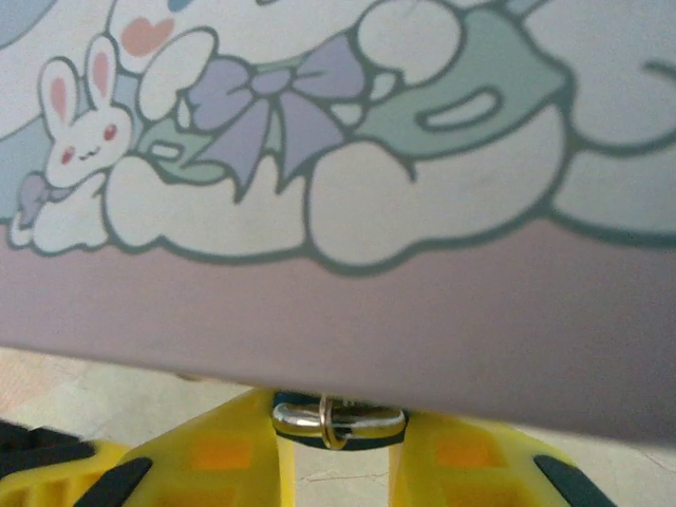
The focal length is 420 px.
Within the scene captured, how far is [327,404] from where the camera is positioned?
78 millimetres

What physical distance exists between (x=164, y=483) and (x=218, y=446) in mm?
11

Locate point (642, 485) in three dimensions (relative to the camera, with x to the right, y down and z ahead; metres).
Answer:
(0.114, 0.085, 0.152)

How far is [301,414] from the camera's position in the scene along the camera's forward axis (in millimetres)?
76

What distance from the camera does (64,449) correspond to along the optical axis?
0.436ft

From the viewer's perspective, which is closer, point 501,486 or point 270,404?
point 501,486

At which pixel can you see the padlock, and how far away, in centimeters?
(307, 419), 7.4 centimeters

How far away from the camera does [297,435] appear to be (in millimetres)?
72

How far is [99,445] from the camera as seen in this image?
0.136 m

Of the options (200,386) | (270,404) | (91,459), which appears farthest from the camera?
(200,386)

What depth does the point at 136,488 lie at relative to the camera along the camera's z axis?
57 mm

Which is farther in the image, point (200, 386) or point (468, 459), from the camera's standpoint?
point (200, 386)

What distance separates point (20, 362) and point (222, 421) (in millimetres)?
393

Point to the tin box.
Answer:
(349, 158)

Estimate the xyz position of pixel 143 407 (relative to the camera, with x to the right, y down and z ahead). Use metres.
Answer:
(-0.134, 0.107, 0.290)

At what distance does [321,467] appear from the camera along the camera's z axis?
61 mm

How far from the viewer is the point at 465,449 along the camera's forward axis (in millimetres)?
64

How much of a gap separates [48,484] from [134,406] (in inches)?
7.13

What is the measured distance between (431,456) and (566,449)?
133mm
